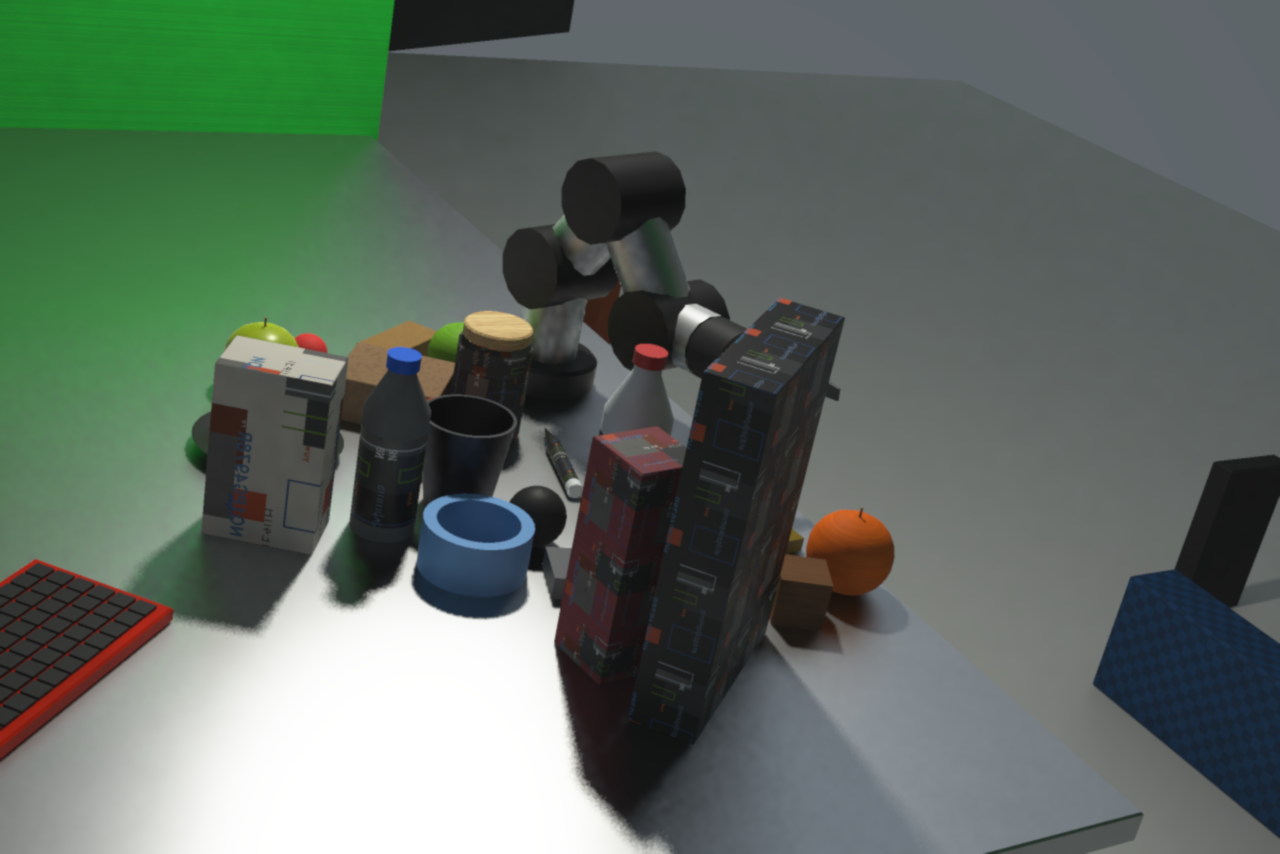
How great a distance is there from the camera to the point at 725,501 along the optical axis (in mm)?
1246

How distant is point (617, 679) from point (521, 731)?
0.382 feet

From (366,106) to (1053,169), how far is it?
14.521 feet

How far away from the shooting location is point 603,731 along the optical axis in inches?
52.20

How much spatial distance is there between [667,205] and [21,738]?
0.863 m

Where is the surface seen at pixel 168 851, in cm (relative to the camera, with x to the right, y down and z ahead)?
(-31.2, 28.1, 111.6)

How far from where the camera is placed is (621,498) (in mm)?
1325

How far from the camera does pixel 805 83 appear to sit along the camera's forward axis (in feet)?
23.220

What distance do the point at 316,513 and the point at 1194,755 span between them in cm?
192.6

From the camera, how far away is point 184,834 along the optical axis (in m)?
1.133

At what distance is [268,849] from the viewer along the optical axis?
1.135 meters

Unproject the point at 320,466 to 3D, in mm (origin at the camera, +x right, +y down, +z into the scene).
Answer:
(-274, 34, 1446)

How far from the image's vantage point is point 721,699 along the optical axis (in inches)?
54.66

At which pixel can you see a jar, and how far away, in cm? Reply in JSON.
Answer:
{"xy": [494, 360], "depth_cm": 169.1}

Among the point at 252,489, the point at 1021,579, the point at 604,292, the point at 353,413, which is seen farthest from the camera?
the point at 1021,579

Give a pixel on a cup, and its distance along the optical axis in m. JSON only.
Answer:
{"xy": [465, 454], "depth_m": 1.543}

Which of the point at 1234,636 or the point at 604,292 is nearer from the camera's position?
the point at 604,292

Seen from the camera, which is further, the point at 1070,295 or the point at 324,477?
the point at 1070,295

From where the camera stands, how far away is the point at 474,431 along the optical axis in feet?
5.315
